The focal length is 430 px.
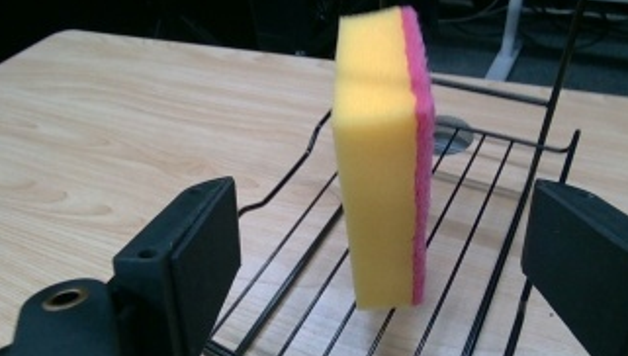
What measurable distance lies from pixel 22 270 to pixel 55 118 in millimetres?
196

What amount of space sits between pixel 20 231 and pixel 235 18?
131.7 cm

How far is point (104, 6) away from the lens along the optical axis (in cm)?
139.1

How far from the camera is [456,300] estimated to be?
0.735 feet

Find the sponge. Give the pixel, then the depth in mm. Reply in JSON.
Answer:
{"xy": [382, 157], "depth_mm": 127}

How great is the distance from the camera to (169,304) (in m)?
0.070

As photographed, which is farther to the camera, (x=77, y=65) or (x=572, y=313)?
(x=77, y=65)

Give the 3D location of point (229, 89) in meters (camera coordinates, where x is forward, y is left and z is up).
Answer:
(0.427, 0.081, 0.087)

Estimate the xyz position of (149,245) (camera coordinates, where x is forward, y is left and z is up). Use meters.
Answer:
(0.072, 0.027, -0.011)

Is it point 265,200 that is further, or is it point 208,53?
point 208,53

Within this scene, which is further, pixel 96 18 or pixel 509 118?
pixel 96 18

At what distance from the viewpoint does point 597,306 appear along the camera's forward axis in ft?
0.239

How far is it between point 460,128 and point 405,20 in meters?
0.134

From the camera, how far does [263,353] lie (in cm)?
22.4

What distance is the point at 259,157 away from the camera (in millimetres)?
342

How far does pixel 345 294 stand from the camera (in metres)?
0.241

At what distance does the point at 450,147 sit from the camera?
0.308m

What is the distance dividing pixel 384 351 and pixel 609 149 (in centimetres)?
21.4
